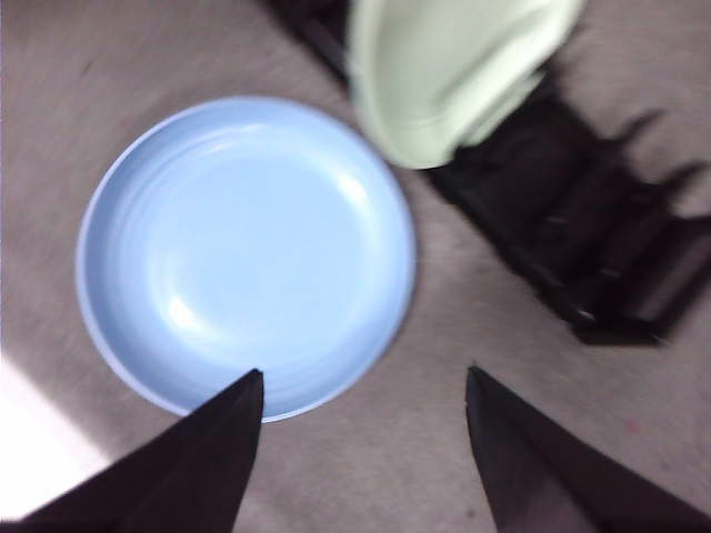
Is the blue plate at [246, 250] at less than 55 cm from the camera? yes
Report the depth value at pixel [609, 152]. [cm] It's roughly 35.6 cm from the lens.
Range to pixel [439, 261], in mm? Close to 356 mm.
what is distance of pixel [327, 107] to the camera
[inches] Looks like 14.0 in.
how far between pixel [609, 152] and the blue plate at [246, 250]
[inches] Around 10.3 in.
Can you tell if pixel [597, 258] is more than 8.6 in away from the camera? yes
